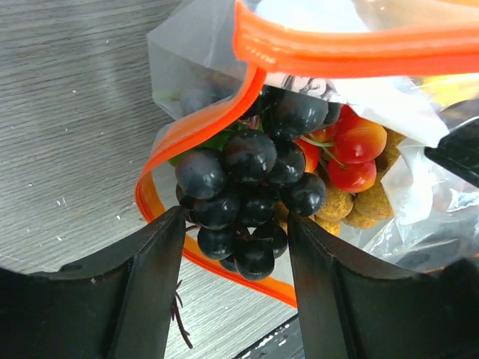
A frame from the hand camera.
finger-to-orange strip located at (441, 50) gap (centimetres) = 11
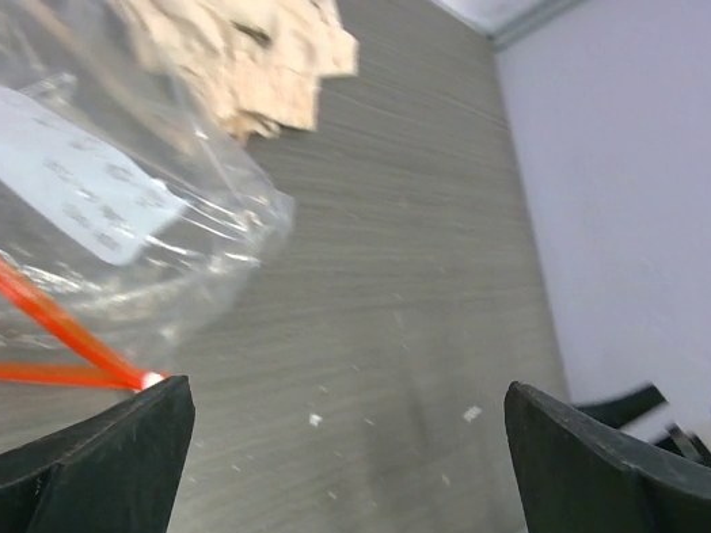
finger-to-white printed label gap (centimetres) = 17
